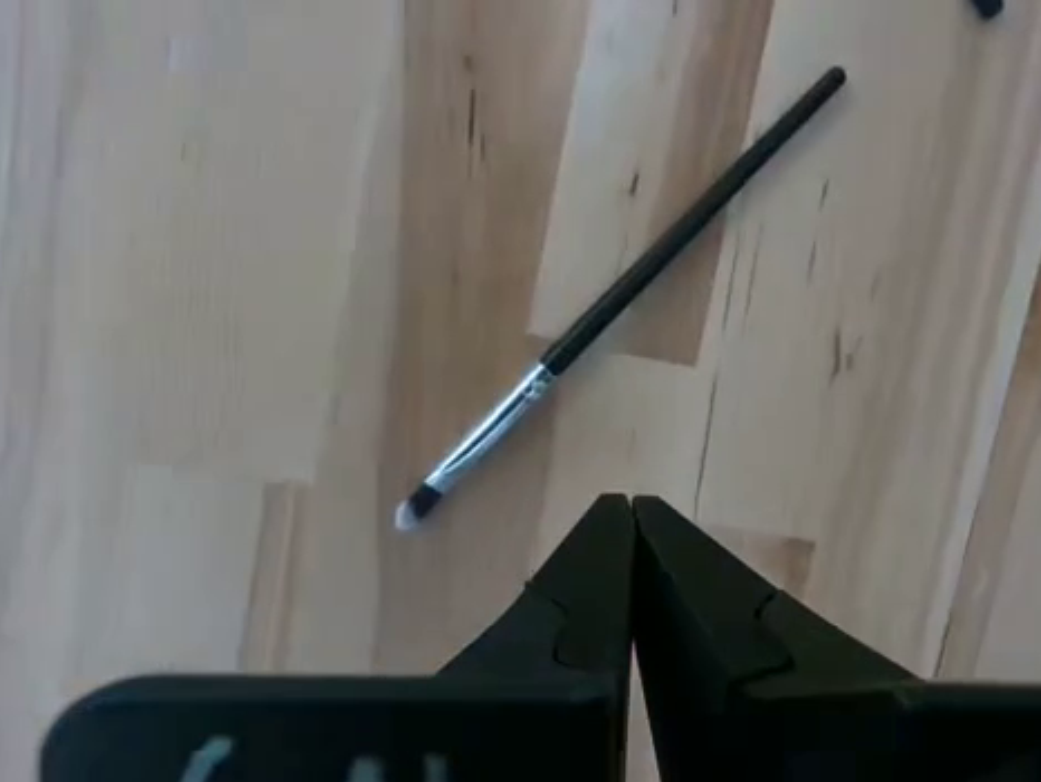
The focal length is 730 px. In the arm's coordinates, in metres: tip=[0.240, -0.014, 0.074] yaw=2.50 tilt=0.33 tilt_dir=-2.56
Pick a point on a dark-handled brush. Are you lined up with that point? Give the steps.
Dark-handled brush: at (626, 280)
Where the gripper would land: (580, 471)
Error right in the picture ≈ 0.010 m
Error up in the picture ≈ 0.048 m
Picture right, in the arm's axes = (cos(yaw), sin(yaw)) = (cos(2.50), sin(2.50)) = (-0.801, 0.598)
Picture up, in the arm's axes = (-sin(yaw), cos(yaw)) = (-0.598, -0.801)
Move = error right × picture right + error up × picture up = 0.010 × (-0.801, 0.598) + 0.048 × (-0.598, -0.801) = (-0.037, -0.032) m
Goal = tip + move = (0.240, -0.014) + (-0.037, -0.032) = (0.203, -0.046) m
Length of the move = √((-0.037)² + (-0.032)²) = 0.049 m
Lined up (within 0.02 m)? 0.049 ≥ 0.02, so no
